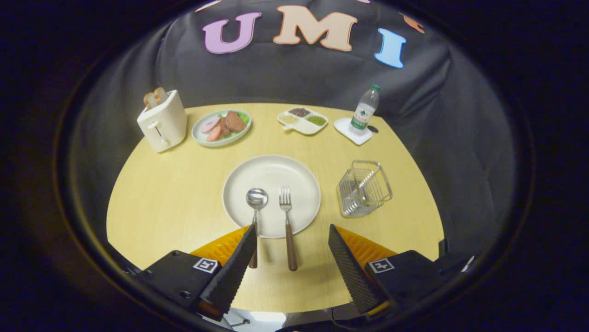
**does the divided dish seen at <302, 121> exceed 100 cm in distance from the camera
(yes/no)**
No

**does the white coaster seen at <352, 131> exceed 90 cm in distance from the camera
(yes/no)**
No

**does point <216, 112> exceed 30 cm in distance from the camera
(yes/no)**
Yes

